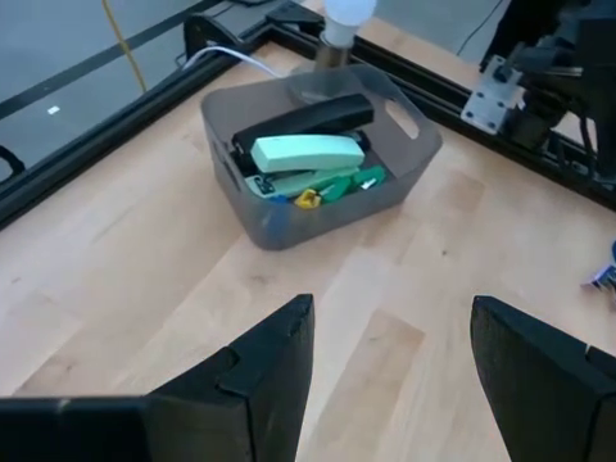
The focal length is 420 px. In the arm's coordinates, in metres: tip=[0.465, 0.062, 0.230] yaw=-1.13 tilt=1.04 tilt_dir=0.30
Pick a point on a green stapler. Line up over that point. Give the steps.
Green stapler: pixel (309, 152)
Going straight down, the gripper lands: below the picture
Error right in the picture ≈ -0.011 m
Error up in the picture ≈ 0.246 m
Picture right, in the arm's axes = (cos(yaw), sin(yaw)) = (cos(-1.13), sin(-1.13)) = (0.427, -0.904)
Picture up, in the arm's axes = (-sin(yaw), cos(yaw)) = (0.904, 0.427)
Move = error right · picture right + error up · picture up = -0.011 · (0.427, -0.904) + 0.246 · (0.904, 0.427) = (0.218, 0.115) m
Target = tip + move = (0.465, 0.062) + (0.218, 0.115) = (0.683, 0.177) m
Length of the move = √(0.218² + 0.115²) = 0.246 m
Lined up to begin with (within 0.02 m)? 0.246 ≥ 0.02, so no
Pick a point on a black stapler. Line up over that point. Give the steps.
Black stapler: pixel (311, 116)
Going straight down, the gripper lands: below the picture
Error right in the picture ≈ -0.014 m
Error up in the picture ≈ 0.294 m
Picture right, in the arm's axes = (cos(yaw), sin(yaw)) = (cos(-1.13), sin(-1.13)) = (0.427, -0.904)
Picture up, in the arm's axes = (-sin(yaw), cos(yaw)) = (0.904, 0.427)
Move = error right · picture right + error up · picture up = -0.014 · (0.427, -0.904) + 0.294 · (0.904, 0.427) = (0.260, 0.138) m
Target = tip + move = (0.465, 0.062) + (0.260, 0.138) = (0.725, 0.200) m
Length of the move = √(0.260² + 0.138²) = 0.294 m
Lined up to begin with (within 0.02 m)? 0.294 ≥ 0.02, so no
